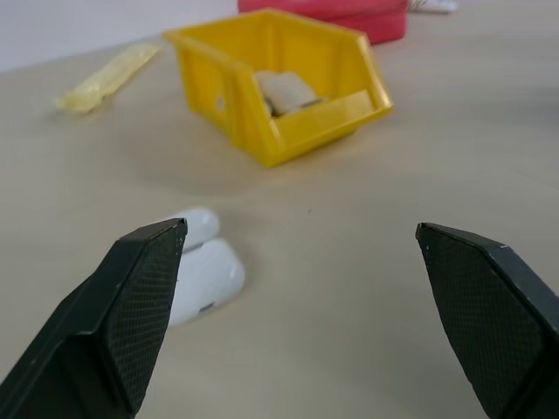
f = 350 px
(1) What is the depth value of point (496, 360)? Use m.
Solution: 0.065 m.
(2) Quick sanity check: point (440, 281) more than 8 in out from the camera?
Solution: No.
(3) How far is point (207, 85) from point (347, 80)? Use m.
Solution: 0.119 m.
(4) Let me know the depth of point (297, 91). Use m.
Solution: 0.284 m.
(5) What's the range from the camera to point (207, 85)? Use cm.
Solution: 28.9 cm.
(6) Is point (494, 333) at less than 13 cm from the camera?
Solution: Yes.
